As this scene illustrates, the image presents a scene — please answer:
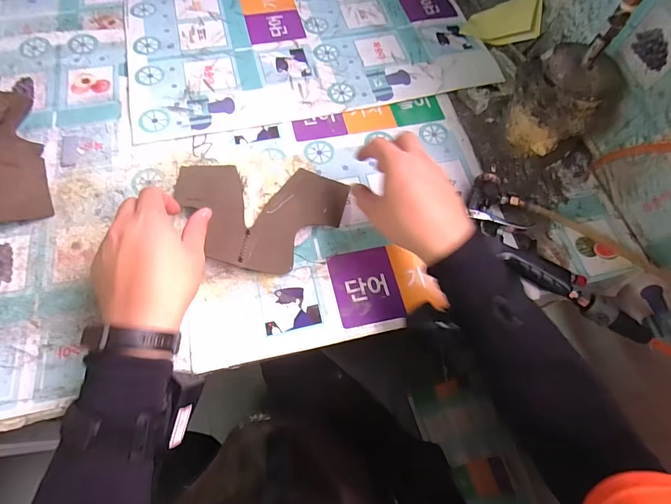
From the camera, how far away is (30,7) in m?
0.59

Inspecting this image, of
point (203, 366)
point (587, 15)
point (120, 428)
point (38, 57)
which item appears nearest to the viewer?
point (120, 428)

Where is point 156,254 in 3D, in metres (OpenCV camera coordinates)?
(-0.145, 0.002, 0.301)

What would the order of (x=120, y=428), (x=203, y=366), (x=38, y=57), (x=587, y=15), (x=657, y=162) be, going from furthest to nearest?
(x=38, y=57), (x=587, y=15), (x=657, y=162), (x=203, y=366), (x=120, y=428)

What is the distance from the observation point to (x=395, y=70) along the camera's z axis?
0.55 m

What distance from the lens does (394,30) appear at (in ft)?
1.95

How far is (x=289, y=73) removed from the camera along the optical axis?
1.781ft

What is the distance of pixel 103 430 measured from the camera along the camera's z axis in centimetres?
25.5

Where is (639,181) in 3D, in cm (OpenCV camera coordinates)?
(36.4, -8.5, 44.5)

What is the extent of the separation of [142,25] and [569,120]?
61.0 centimetres

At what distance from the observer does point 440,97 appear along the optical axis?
0.54 m

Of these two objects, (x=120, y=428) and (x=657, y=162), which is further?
(x=657, y=162)

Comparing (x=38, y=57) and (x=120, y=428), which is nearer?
(x=120, y=428)

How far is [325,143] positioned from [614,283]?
40.4 cm

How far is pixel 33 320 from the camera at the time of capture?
37.7 centimetres

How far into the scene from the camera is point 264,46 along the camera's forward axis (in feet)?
1.85

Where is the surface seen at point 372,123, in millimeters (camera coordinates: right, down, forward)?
(52, -179, 517)

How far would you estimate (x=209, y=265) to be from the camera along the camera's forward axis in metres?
0.41

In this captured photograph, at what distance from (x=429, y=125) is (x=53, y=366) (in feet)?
1.70

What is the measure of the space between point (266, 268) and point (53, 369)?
0.22 meters

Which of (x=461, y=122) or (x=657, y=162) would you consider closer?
(x=657, y=162)

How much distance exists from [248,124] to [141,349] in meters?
0.33

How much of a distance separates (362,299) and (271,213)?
0.14 meters
